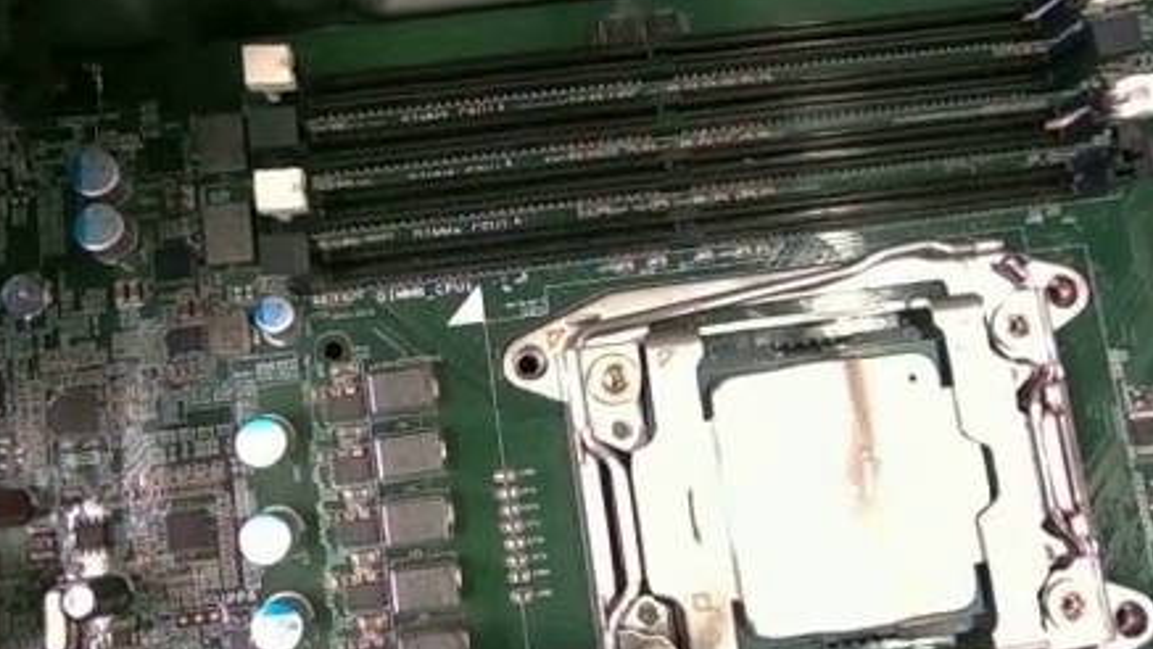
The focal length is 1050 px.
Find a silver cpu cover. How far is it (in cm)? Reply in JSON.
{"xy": [845, 544], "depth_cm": 16.6}
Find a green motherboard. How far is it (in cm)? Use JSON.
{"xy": [93, 381], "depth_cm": 17.2}
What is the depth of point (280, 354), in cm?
17.4
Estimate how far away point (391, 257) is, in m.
0.176
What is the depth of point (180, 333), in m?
0.173
